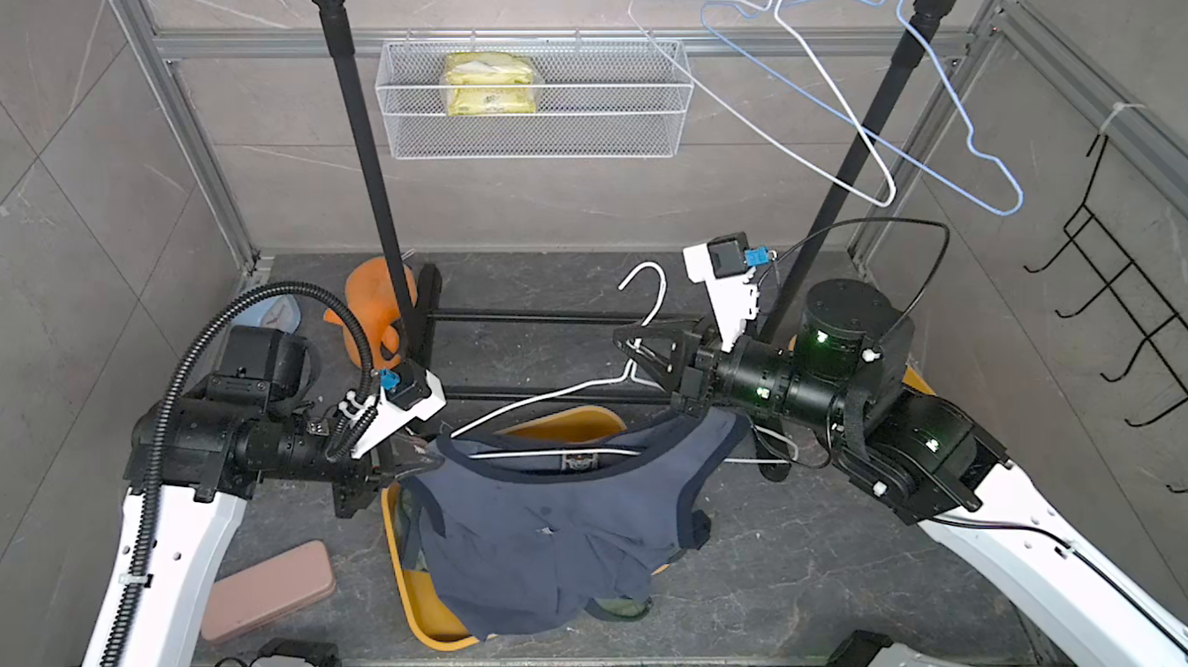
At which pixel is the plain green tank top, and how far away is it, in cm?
(623, 606), 76.5 cm
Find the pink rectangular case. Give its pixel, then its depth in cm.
(238, 600), 84.4 cm
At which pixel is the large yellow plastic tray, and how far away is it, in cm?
(435, 621), 81.5 cm
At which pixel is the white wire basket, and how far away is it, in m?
(472, 98), 0.879 m
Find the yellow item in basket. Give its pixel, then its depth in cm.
(479, 84), 88.7 cm
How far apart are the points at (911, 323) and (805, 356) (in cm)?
7.2
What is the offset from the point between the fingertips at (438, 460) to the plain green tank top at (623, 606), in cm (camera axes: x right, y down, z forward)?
20.3, 20.4, 12.4
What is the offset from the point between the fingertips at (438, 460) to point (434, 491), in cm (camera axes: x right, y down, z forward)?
-0.7, 3.8, 2.2
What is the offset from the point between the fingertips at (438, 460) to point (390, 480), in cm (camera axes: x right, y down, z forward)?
-3.0, -0.3, -8.8
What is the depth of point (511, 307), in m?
1.16
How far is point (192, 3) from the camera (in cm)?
90.6
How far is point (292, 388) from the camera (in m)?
0.54
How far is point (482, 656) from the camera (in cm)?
79.5
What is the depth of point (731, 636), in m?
0.81
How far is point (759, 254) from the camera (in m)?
0.51
